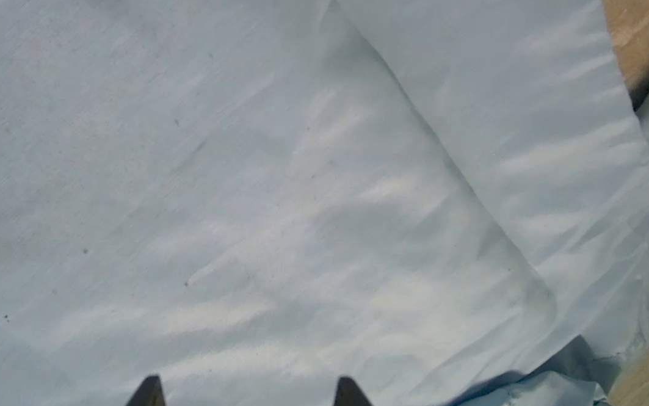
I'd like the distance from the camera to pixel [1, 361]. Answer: 17.2 cm
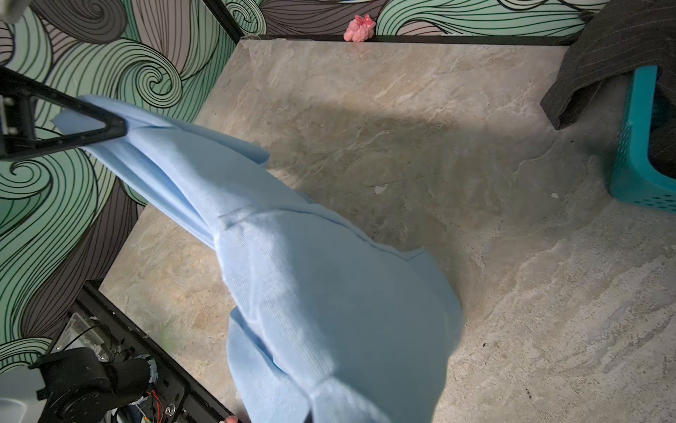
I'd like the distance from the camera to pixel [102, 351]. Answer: 48.0 cm
